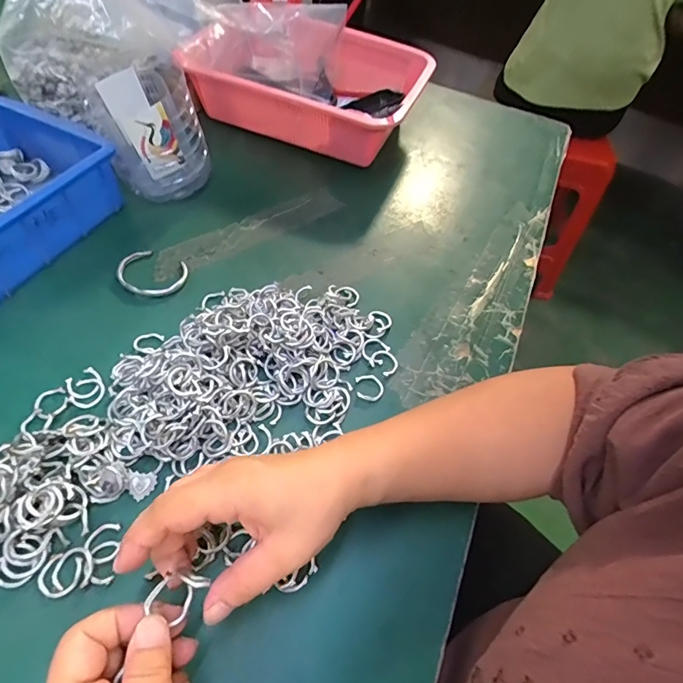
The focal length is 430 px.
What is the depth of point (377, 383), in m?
0.376
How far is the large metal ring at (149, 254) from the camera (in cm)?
42.8
